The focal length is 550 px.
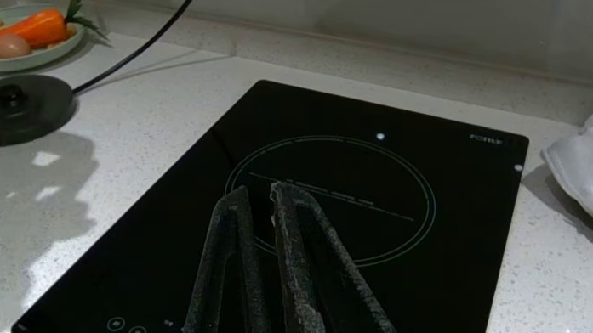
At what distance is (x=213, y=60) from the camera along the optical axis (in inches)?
29.49

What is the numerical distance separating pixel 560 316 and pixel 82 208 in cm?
41.4

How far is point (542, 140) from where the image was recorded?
60.7 centimetres

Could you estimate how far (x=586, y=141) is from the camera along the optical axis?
0.529 metres

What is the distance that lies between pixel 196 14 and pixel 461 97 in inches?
14.46

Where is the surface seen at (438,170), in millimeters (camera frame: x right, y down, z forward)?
(136, 5, 562)

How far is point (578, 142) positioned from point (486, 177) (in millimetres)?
81

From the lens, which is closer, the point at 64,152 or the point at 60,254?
the point at 60,254

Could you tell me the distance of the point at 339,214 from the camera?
502mm

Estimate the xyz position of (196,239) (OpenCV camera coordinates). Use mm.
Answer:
(-88, 63, 468)

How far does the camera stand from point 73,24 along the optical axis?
791 millimetres

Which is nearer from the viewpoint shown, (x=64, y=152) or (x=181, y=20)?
(x=64, y=152)

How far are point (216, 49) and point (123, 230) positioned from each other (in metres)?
0.361

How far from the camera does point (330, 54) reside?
0.716 meters

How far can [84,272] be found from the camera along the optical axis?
43.4 cm

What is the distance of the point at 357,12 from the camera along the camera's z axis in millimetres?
691

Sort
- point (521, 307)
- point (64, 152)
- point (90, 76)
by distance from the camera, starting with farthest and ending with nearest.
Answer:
point (90, 76), point (64, 152), point (521, 307)

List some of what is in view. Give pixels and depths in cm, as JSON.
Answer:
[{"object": "cooktop", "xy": [361, 191], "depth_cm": 53.1}]
